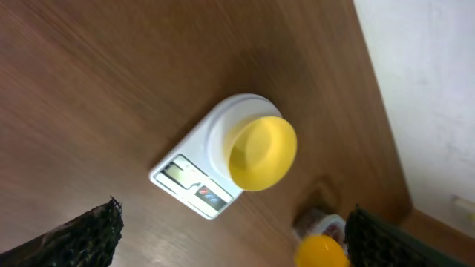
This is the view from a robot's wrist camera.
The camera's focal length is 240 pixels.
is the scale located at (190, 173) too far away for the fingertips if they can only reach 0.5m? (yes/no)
no
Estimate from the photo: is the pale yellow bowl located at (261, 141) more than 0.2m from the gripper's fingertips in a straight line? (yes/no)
yes
